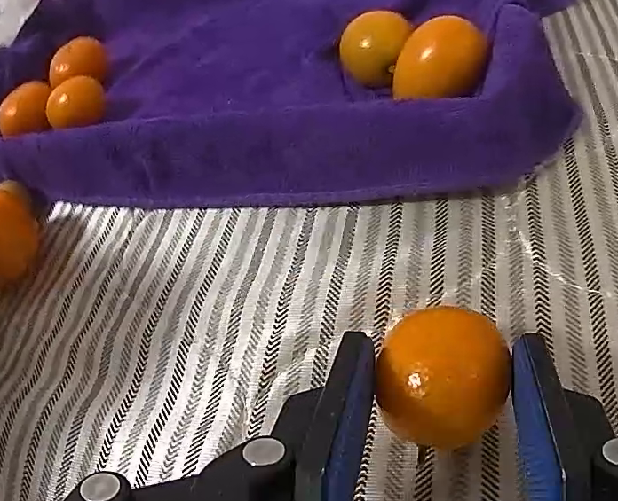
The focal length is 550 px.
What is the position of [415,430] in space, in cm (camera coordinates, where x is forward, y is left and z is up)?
(11.0, -2.1, -3.8)

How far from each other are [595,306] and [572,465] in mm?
86

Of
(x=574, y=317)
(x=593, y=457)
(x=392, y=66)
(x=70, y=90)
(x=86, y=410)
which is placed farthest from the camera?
(x=70, y=90)

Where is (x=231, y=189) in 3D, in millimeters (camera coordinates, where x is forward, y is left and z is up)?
(206, 30, 23)

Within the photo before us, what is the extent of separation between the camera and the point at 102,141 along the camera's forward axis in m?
0.211

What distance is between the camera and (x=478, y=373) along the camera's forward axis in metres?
0.105

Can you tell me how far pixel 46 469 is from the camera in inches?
6.11

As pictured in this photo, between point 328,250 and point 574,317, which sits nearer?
point 574,317

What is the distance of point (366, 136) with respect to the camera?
0.569 ft

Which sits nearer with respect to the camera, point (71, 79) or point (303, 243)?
point (303, 243)

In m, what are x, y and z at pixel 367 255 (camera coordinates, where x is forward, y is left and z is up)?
(0.178, -0.019, -0.002)

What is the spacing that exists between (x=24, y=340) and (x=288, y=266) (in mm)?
115

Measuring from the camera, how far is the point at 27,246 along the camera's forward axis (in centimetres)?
21.6

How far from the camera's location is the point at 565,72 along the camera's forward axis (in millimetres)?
218

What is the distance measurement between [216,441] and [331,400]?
0.222 ft

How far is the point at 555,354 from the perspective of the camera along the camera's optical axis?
0.135 metres

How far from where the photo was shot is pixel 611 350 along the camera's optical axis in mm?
130

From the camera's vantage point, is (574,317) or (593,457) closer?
(593,457)

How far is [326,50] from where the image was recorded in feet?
0.835

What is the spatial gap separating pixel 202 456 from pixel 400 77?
14.7 centimetres

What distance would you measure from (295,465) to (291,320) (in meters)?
0.090

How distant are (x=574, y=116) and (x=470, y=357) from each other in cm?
12.6

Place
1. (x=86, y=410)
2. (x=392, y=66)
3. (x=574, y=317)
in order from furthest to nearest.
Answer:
1. (x=392, y=66)
2. (x=86, y=410)
3. (x=574, y=317)
